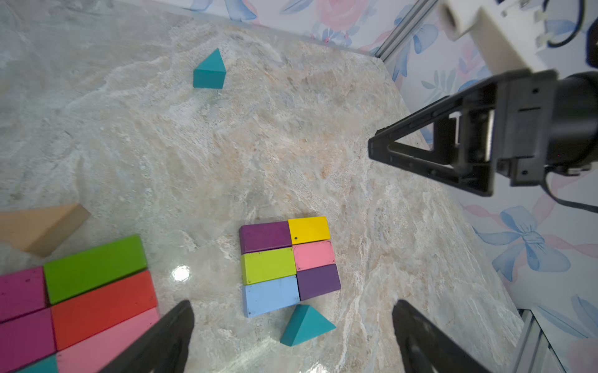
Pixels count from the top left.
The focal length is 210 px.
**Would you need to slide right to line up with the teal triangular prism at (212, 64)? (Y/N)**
N

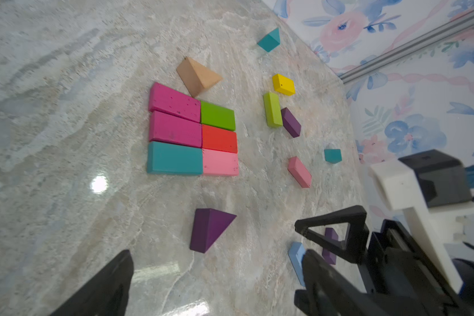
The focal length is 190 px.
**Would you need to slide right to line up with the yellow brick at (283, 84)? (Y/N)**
Y

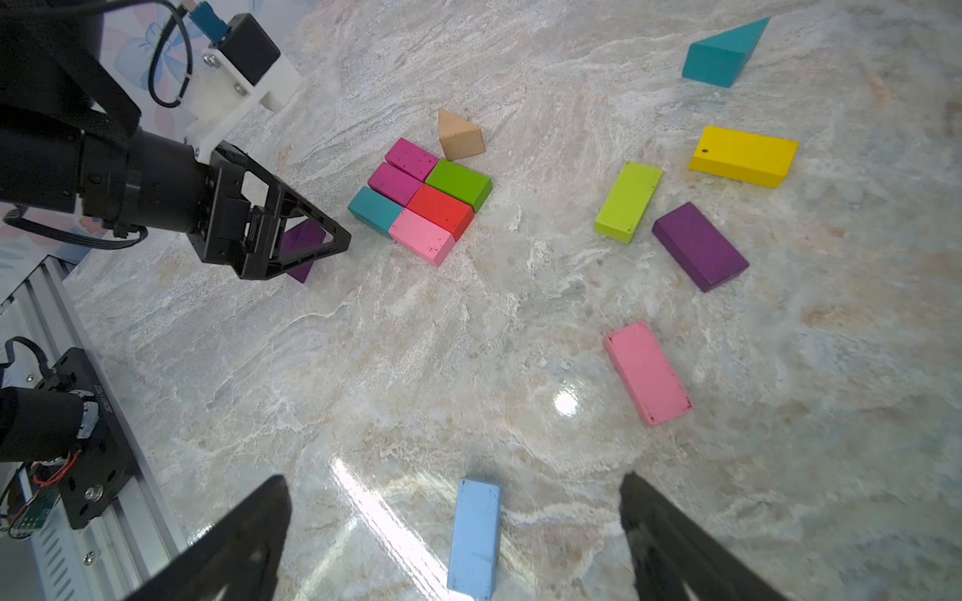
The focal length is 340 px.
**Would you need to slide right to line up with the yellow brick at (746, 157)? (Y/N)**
Y

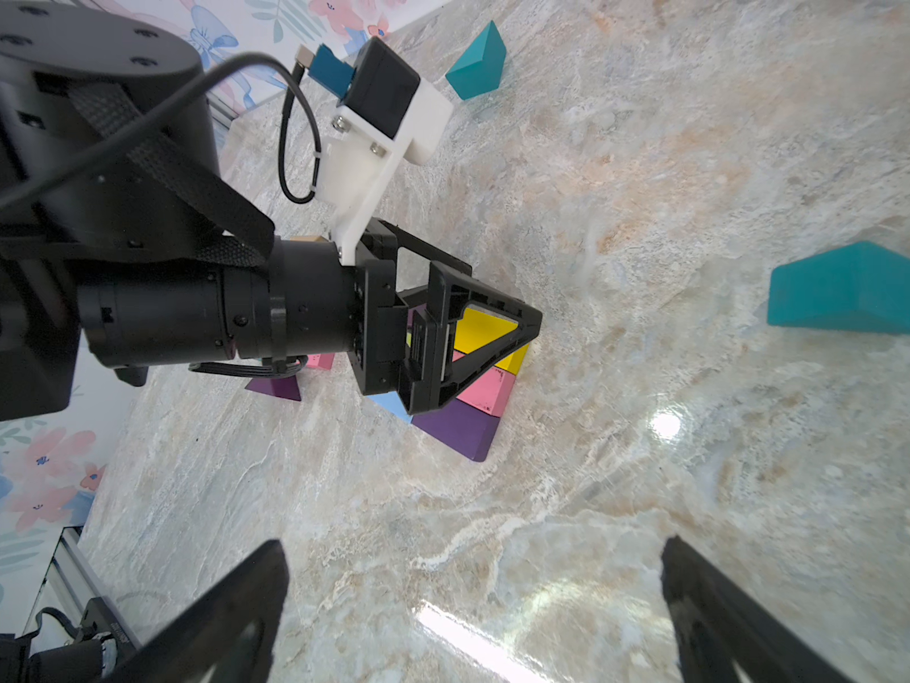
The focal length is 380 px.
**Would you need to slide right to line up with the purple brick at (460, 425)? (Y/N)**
N

